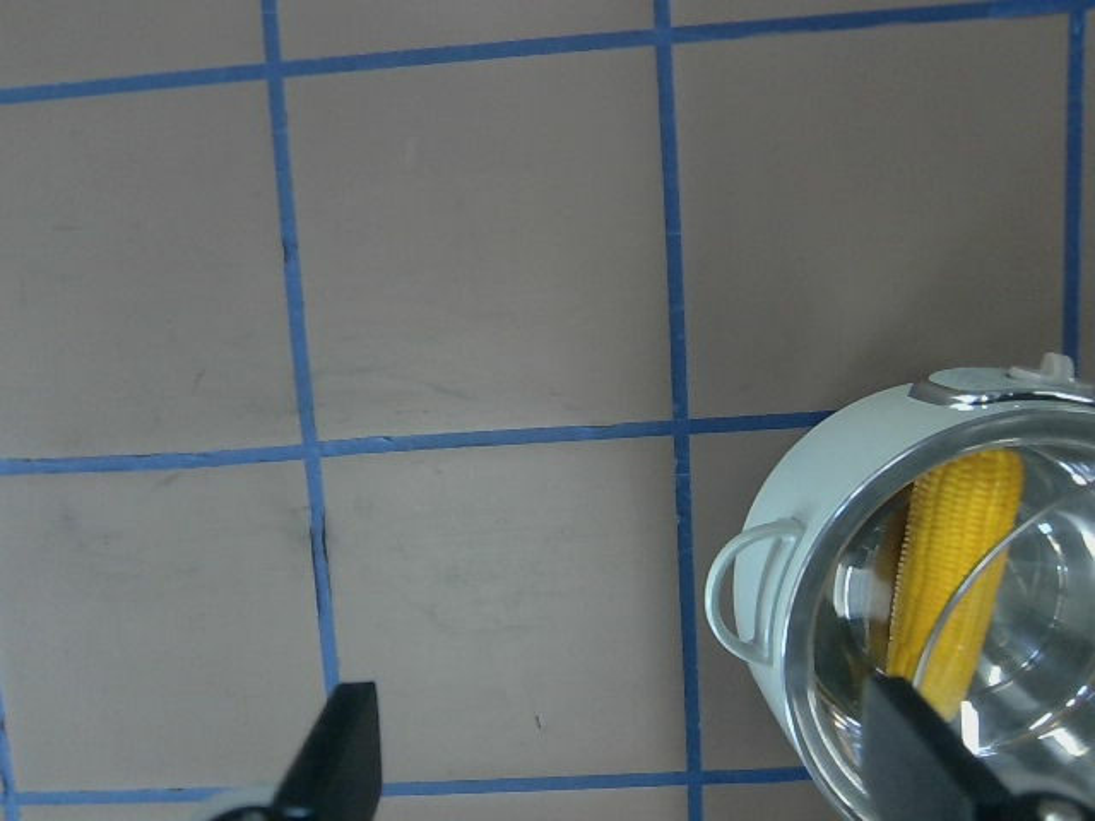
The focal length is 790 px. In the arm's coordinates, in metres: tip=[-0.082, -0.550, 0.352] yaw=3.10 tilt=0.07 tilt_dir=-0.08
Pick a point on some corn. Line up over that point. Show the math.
Corn: pixel (964, 505)
Spot straight below the gripper: (610, 446)
Gap right in the image: about 0.183 m
Gap up in the image: about -0.019 m
Image right, in the arm's axes = (cos(yaw), sin(yaw)) = (cos(3.10), sin(3.10)) = (-0.999, 0.042)
Image up, in the arm's axes = (-sin(yaw), cos(yaw)) = (-0.042, -0.999)
Move = gap right * image right + gap up * image up = 0.183 * (-0.999, 0.042) + (-0.019) * (-0.042, -0.999) = (-0.182, 0.027) m
New position = tip + move = (-0.082, -0.550) + (-0.182, 0.027) = (-0.264, -0.523) m
Length of the move = sqrt((-0.182)^2 + 0.027^2) = 0.184 m
Lined up already (within 0.02 m)? 0.184 >= 0.02, so no
